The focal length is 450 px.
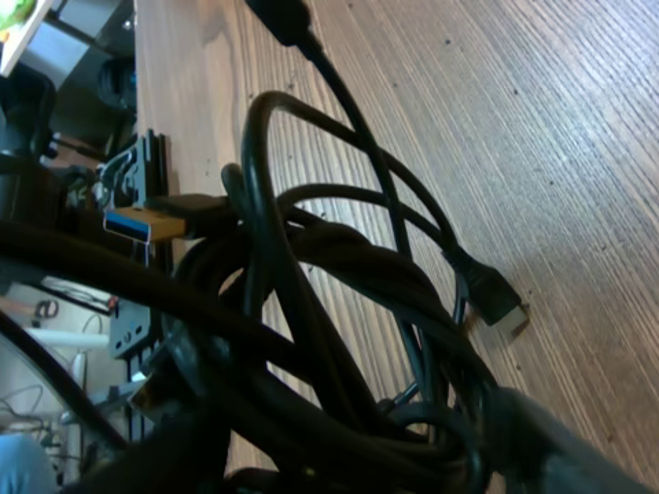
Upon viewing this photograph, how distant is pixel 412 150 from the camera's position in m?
0.277

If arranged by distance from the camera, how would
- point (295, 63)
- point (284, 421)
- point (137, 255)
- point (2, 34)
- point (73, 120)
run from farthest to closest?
point (73, 120)
point (2, 34)
point (137, 255)
point (295, 63)
point (284, 421)

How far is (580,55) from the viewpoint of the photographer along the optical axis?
8.60 inches

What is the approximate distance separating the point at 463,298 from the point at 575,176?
0.267 ft

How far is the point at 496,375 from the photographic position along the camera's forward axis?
210 mm

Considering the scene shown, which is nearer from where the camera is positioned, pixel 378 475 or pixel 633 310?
pixel 378 475

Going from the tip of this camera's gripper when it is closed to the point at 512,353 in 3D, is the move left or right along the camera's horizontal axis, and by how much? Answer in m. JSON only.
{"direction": "right", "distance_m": 0.080}

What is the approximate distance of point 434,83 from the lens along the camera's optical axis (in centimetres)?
27.8

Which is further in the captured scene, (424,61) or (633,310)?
(424,61)

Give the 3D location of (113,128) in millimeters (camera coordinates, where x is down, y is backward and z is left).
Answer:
(-670, -2610, 1211)

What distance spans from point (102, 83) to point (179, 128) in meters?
1.953

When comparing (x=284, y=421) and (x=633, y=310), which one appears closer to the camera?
(x=284, y=421)

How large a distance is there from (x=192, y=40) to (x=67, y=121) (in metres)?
2.367

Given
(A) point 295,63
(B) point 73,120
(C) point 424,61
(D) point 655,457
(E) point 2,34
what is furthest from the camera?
(B) point 73,120

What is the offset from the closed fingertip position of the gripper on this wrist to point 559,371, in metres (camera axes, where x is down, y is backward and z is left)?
(0.021, -0.097, -0.096)

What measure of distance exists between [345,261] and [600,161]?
15.4cm

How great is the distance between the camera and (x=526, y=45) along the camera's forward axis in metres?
0.240

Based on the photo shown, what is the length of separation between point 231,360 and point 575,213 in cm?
18.1

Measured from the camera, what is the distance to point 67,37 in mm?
2192

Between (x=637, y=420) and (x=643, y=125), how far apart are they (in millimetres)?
130

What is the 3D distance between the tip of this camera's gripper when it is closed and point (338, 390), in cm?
0.7

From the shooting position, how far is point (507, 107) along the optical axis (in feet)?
0.788

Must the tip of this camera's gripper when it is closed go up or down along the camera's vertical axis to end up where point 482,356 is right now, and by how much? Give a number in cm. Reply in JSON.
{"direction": "down", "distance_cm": 2.0}

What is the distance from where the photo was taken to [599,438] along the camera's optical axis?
0.576ft

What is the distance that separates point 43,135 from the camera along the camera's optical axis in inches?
86.54

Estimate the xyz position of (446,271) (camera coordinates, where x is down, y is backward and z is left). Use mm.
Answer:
(13, -242, -65)

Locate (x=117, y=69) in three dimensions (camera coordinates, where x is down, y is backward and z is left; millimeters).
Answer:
(-822, -2133, 973)
